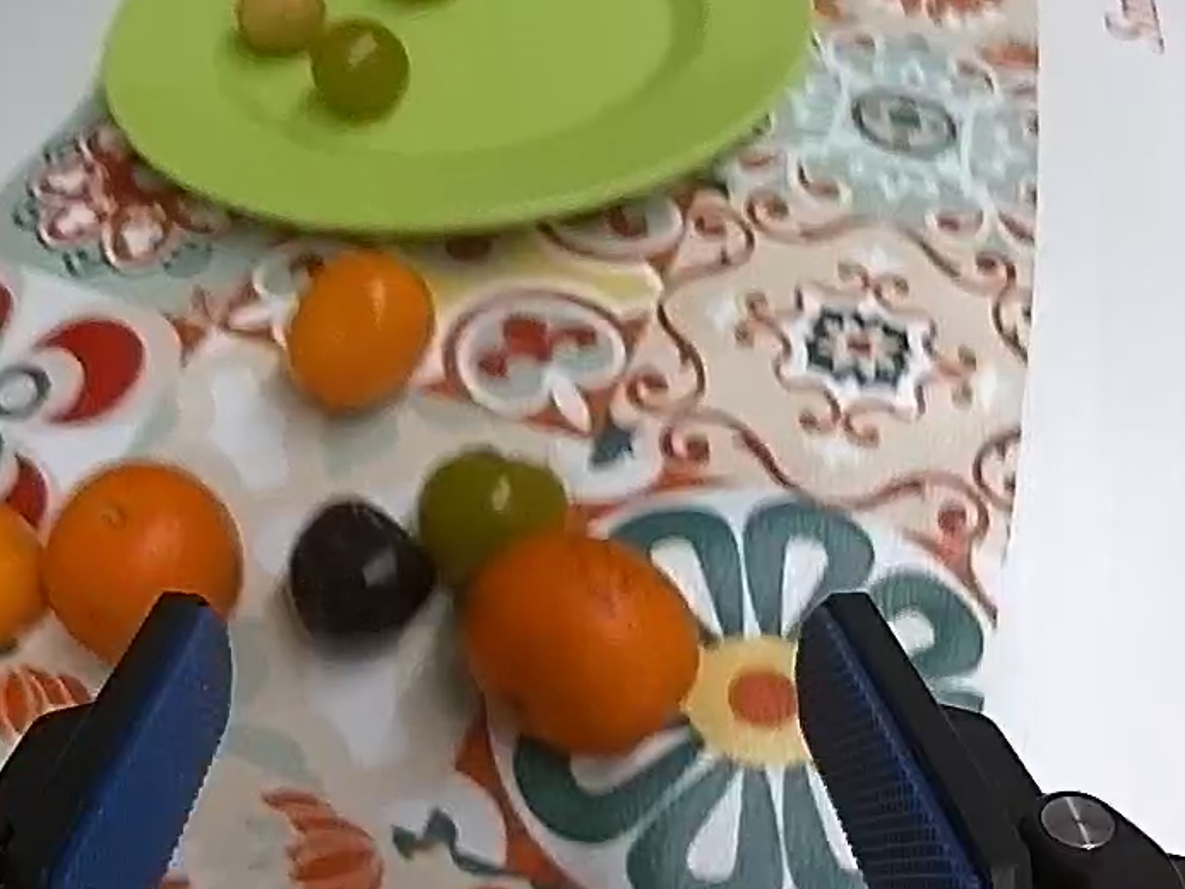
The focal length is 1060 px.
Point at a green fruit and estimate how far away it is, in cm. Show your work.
Position in the image: (492, 509)
Opposite edges: (422, 544), (547, 466)
Apparent span = √((547 - 422)² + (544 - 466)²) = 147 px
Physical span ≈ 2.8 cm
Depth = focal length × physical span / apparent span = 1060 × 2.8 / 147 = 20.2 cm
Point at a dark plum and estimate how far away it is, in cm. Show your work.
Position in the image: (358, 569)
Opposite edges: (300, 533), (407, 626)
Apparent span = √((407 - 300)² + (626 - 533)²) = 142 px
Physical span ≈ 2.7 cm
Depth = focal length × physical span / apparent span = 1060 × 2.7 / 142 = 20.2 cm
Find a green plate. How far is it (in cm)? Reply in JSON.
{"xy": [586, 69], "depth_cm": 30.9}
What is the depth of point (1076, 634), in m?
0.189
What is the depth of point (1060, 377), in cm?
23.2
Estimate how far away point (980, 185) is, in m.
0.277
